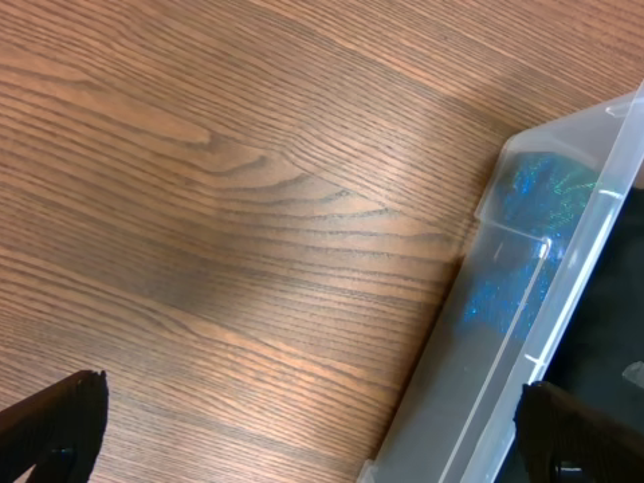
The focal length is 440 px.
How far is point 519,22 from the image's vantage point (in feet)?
1.012

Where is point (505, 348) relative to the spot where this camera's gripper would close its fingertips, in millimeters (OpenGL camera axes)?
(95, -20, -125)

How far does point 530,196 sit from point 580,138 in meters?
0.048

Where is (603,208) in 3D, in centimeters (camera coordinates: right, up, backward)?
(12.1, 1.4, -18.8)

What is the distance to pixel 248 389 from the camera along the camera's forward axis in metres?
0.318

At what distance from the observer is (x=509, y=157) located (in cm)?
30.8

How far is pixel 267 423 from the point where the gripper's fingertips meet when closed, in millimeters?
253

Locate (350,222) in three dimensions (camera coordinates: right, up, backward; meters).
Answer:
(0.020, 0.014, -0.311)

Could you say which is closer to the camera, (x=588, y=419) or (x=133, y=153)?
(x=588, y=419)

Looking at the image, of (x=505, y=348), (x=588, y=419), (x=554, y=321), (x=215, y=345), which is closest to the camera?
(x=588, y=419)

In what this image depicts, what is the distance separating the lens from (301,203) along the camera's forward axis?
0.998ft

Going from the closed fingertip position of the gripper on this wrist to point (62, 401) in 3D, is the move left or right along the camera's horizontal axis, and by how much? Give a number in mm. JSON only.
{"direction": "left", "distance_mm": 45}

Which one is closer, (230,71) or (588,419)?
(588,419)

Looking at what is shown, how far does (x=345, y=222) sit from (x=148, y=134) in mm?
145

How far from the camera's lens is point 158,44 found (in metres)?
0.277

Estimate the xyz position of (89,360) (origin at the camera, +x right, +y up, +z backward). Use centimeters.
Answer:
(-16.2, -8.3, -29.8)

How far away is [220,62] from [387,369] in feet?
0.814

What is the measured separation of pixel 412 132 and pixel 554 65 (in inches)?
4.61

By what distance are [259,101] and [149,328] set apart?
173mm

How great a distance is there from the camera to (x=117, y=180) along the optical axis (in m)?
0.285

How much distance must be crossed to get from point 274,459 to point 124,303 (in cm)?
16.1

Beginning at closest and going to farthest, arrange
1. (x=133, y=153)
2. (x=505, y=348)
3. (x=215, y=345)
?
1. (x=505, y=348)
2. (x=133, y=153)
3. (x=215, y=345)

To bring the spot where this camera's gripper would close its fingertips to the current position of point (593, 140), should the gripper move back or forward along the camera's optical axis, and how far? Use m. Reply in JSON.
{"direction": "forward", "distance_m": 0.119}

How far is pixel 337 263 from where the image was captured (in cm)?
31.4

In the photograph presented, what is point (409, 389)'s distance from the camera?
1.080 ft

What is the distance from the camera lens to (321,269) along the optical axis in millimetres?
313

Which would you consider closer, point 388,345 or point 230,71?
point 230,71
